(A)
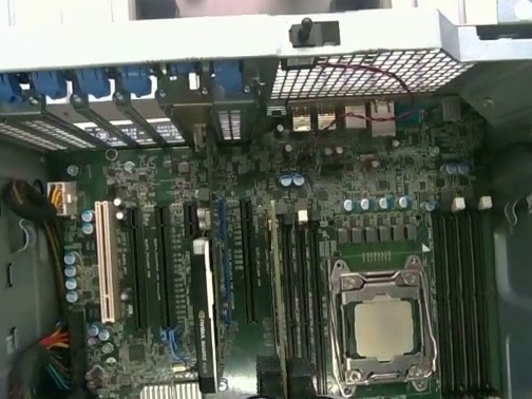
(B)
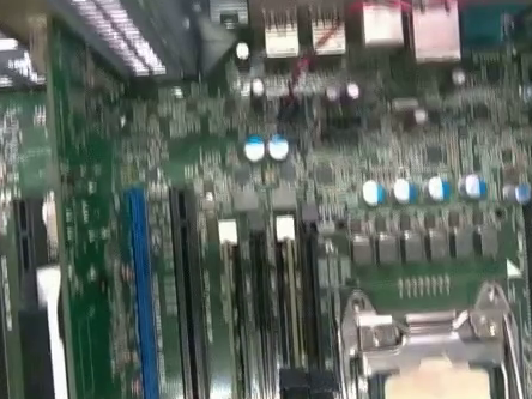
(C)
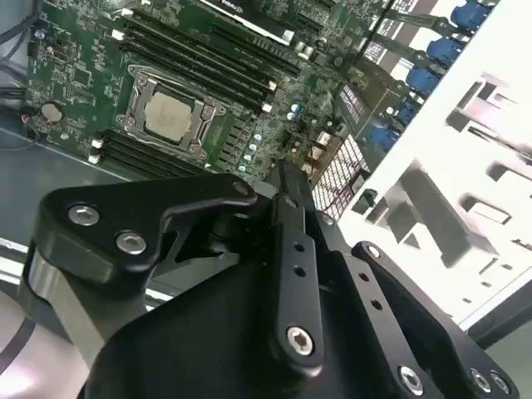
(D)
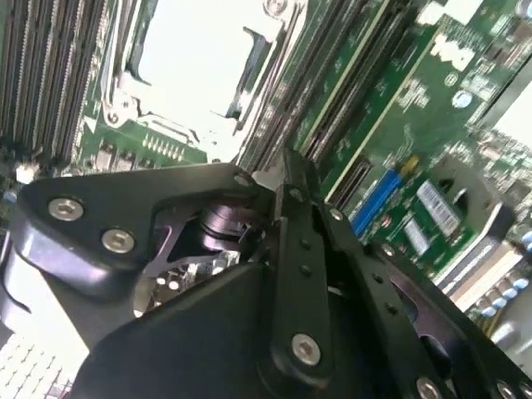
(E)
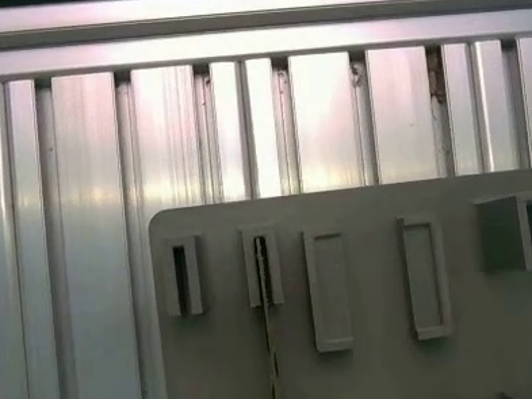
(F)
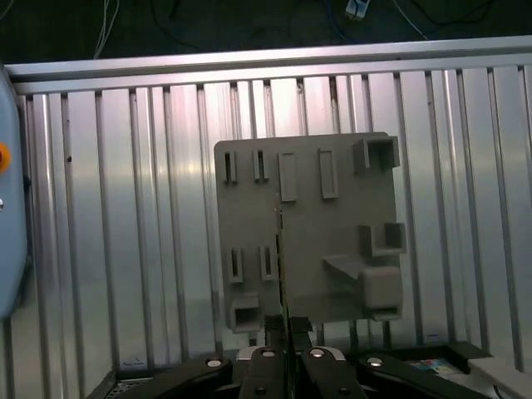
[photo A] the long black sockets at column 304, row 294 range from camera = 30.7 centimeters
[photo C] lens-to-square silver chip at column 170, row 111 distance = 33.4 centimeters
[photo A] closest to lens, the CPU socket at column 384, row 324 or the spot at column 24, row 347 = the spot at column 24, row 347
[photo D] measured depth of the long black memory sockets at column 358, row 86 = 16.8 centimeters
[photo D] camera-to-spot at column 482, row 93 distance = 17.0 centimeters
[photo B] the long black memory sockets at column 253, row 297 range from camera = 19.1 centimeters
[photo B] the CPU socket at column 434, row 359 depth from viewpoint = 18.7 centimeters
